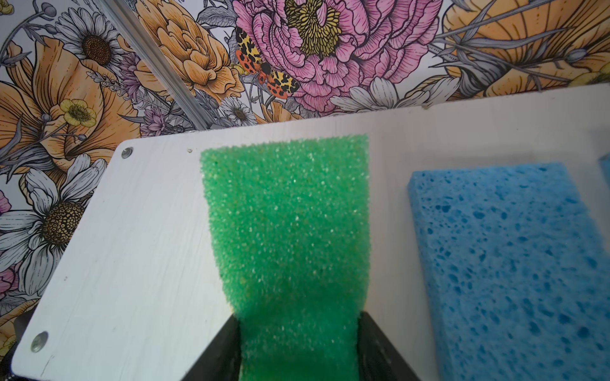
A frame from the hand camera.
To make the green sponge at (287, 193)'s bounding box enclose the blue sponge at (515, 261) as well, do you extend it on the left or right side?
right
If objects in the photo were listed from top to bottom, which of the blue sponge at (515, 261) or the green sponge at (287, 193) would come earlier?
the green sponge
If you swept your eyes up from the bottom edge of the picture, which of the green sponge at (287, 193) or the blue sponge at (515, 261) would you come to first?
the blue sponge
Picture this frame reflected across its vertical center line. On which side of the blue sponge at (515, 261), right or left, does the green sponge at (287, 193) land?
right
